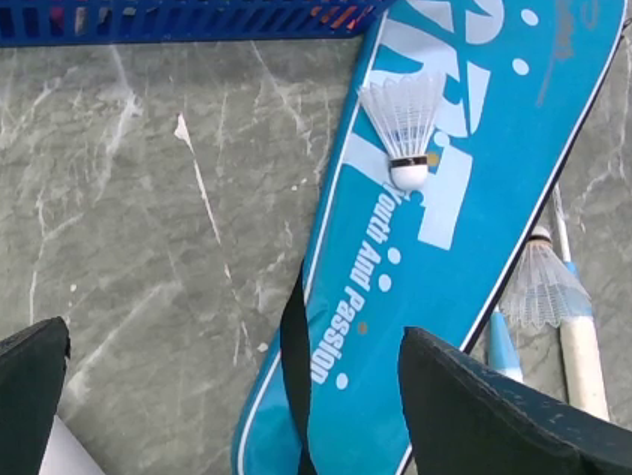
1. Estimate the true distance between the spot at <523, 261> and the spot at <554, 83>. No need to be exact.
7 in
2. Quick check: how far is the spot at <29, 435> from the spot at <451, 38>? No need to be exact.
19 in
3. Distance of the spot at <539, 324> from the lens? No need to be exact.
19 in
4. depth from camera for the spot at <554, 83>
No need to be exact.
21 in
